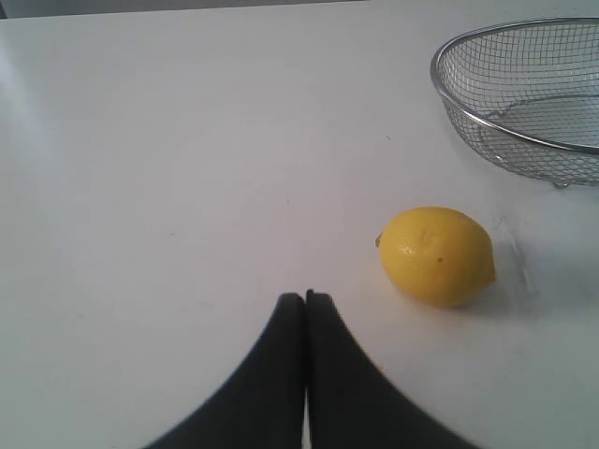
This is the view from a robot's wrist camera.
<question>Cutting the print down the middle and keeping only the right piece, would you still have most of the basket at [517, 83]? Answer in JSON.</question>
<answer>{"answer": "yes"}</answer>
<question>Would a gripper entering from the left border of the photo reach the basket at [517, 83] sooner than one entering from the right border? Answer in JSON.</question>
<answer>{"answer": "no"}</answer>
